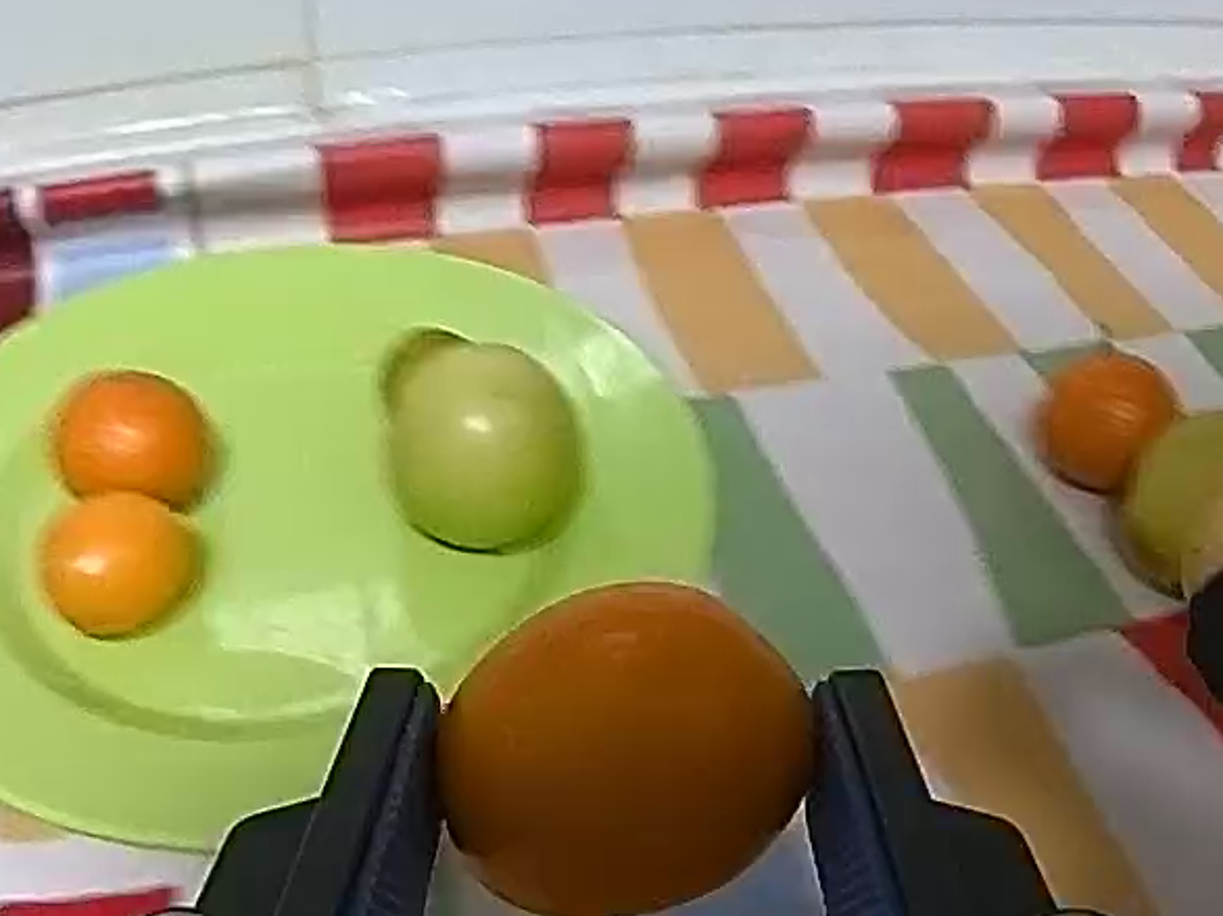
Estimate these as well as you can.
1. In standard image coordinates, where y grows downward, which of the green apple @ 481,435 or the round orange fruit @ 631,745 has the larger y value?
the round orange fruit
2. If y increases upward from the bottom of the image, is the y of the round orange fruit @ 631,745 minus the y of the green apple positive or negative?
negative
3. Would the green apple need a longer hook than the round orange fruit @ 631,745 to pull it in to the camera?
yes
